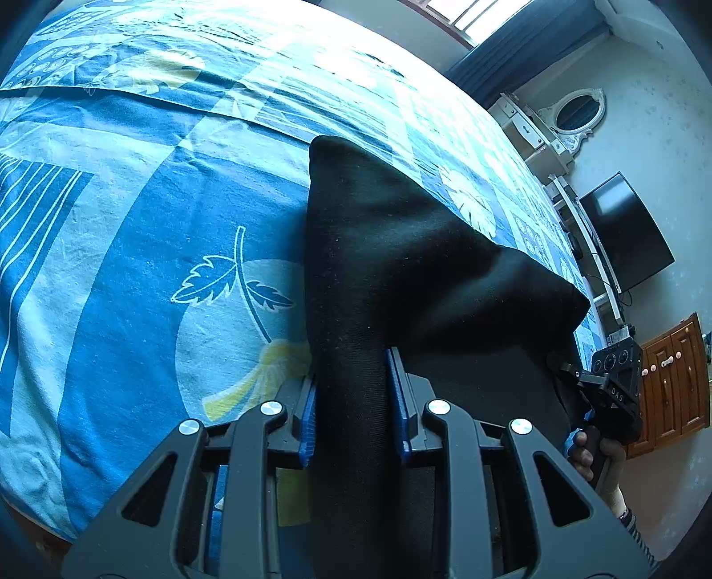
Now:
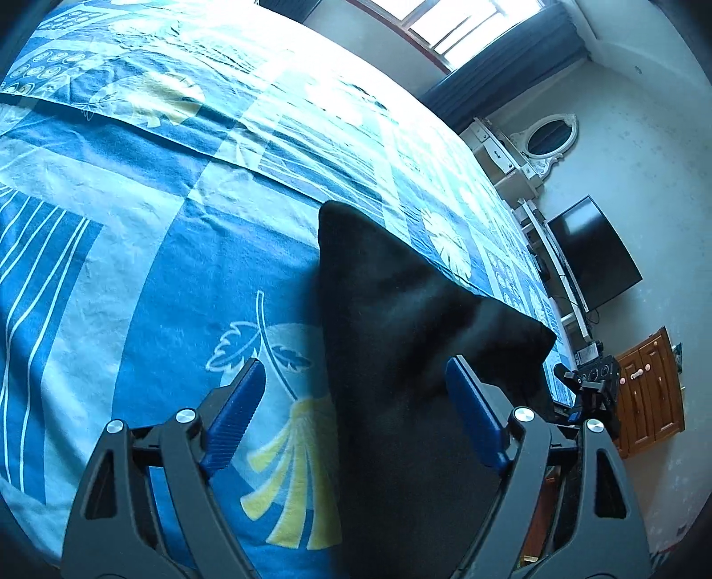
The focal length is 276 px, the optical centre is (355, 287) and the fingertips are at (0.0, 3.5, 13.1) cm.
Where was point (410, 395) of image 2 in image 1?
[399, 342]
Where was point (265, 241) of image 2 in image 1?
[253, 180]
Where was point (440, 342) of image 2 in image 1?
[444, 287]
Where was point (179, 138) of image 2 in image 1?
[176, 99]
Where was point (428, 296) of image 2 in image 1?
[429, 228]
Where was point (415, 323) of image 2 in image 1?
[407, 253]
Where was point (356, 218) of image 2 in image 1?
[344, 147]
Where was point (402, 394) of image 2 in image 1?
[386, 340]
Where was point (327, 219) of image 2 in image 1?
[316, 153]
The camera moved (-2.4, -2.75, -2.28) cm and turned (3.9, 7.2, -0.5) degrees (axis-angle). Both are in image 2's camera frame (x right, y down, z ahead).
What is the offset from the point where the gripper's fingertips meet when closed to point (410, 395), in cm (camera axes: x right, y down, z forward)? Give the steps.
Same point in image 1: (399, 342)
Lens distortion: too large to triangulate
Depth: about 15.9 cm
Right of the camera: about 3.4 cm
Down from the camera: about 6.7 cm
From the fingertips = (right, down, depth) - fingertips = (3.4, 6.7, 15.9) - (0.0, 3.5, 13.1) = (3.4, 3.2, 2.8) cm
If I closed now, would that point be between the fingertips? no
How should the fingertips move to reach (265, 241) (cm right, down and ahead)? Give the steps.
Same point in image 1: (253, 180)
Lens distortion: too large to triangulate
Depth: about 17.9 cm
Right of the camera: about -6.1 cm
Down from the camera: about -3.2 cm
From the fingertips = (right, down, depth) - fingertips = (-6.1, -3.2, 17.9) - (0.0, 3.5, 13.1) = (-6.1, -6.7, 4.8) cm
If I closed now, would that point be between the fingertips? no
